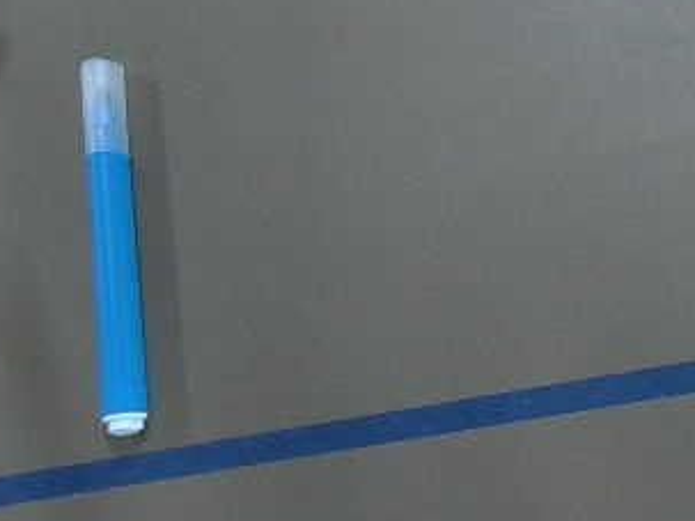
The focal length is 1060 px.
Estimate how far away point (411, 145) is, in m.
0.369
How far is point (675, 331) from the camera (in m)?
0.343
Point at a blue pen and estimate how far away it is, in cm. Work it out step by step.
Pixel: (106, 127)
Edges: (102, 60), (127, 435)
Size in the image = √((127 - 102)² + (435 - 60)²) = 376 px
Actual size ≈ 13.4 cm
Depth = focal length · actual size / size in the image = 1060 · 13.4 / 376 = 37.8 cm
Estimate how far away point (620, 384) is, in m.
0.342
